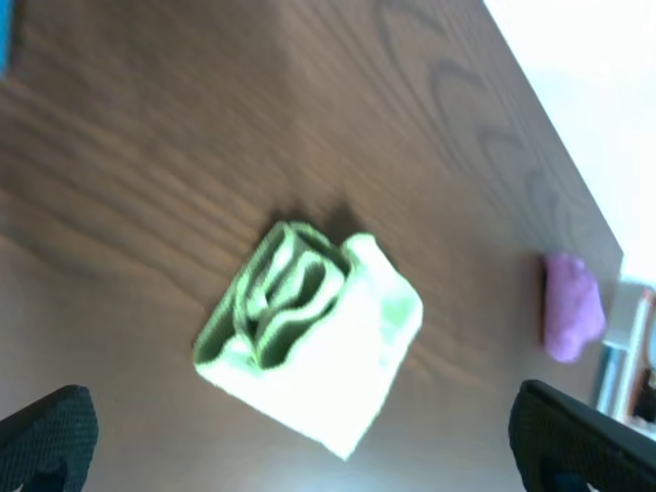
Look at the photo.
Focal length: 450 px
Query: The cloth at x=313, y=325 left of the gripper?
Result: no
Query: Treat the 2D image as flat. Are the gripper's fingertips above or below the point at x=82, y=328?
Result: below
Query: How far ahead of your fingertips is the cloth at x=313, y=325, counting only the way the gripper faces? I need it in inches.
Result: 5.1
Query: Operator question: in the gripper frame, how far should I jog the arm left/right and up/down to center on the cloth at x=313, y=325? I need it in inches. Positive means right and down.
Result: (0.4, 2.9)
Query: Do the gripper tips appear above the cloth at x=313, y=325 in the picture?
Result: no
